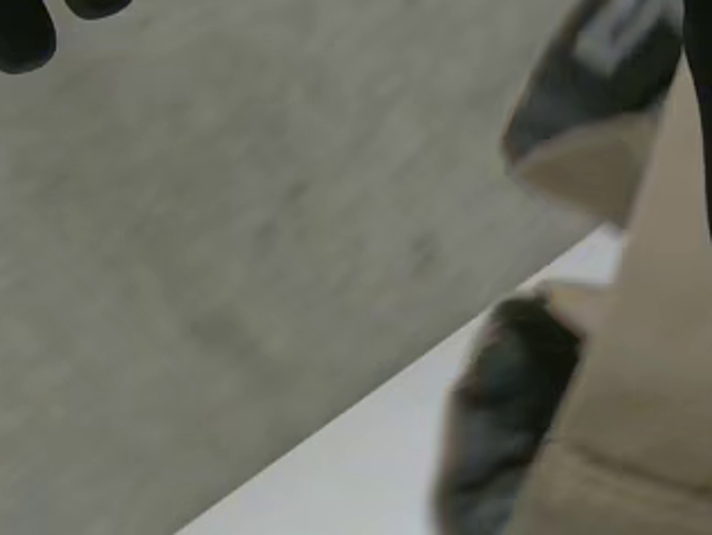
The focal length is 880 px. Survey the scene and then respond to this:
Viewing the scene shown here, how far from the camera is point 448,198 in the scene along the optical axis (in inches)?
29.33

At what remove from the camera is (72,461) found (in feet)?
2.006

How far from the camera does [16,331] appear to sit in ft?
1.950

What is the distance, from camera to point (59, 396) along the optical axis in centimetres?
60.7

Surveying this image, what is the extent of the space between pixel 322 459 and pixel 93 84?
1.026ft

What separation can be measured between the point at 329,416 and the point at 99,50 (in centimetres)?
32.5

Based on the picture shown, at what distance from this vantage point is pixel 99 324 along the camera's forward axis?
0.619 m

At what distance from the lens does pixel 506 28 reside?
773mm

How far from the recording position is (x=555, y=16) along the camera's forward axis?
0.797m

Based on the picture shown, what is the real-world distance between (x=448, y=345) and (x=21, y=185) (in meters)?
0.348

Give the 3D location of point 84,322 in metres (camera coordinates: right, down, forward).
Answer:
(-0.190, 0.038, 0.614)

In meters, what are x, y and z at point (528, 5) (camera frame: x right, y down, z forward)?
(0.155, -0.236, 0.784)

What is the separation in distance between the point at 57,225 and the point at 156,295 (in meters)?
0.085

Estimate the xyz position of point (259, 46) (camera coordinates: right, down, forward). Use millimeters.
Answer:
(-75, -171, 670)

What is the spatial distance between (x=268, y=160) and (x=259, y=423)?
0.655 feet

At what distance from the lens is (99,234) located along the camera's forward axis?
2.028ft

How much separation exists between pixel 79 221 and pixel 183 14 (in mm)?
171

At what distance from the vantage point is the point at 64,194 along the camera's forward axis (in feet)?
1.992
